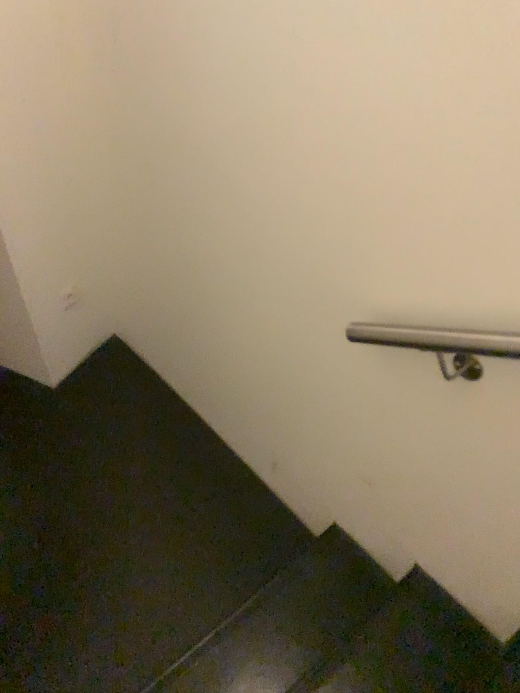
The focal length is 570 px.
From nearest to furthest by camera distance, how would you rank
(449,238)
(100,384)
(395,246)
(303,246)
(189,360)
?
1. (449,238)
2. (395,246)
3. (303,246)
4. (189,360)
5. (100,384)

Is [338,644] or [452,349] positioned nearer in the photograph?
[452,349]

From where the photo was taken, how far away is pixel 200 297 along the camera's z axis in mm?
1793

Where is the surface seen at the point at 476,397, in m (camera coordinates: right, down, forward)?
(0.41, 0.11, 1.08)

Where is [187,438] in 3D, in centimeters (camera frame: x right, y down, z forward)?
(-28, 38, 221)

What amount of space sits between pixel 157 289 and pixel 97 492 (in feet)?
2.46

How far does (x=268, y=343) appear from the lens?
1.59 meters

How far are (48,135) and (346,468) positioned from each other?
1402 mm

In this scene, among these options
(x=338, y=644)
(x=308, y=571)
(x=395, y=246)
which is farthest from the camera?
(x=308, y=571)

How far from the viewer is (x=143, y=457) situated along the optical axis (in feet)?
7.03

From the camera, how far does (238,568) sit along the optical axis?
1838 millimetres

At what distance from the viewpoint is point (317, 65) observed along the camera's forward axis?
3.35ft

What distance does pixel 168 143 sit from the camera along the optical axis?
153cm

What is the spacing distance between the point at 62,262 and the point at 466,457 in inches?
63.1

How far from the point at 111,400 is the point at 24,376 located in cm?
39

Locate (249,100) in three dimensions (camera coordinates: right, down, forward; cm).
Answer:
(-2, -50, 120)

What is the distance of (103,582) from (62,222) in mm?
1235

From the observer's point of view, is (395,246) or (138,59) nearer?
(395,246)

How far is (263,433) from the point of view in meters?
1.87

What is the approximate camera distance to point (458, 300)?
101 centimetres

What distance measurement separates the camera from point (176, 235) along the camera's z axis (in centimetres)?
174

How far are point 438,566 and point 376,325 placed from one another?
71 centimetres
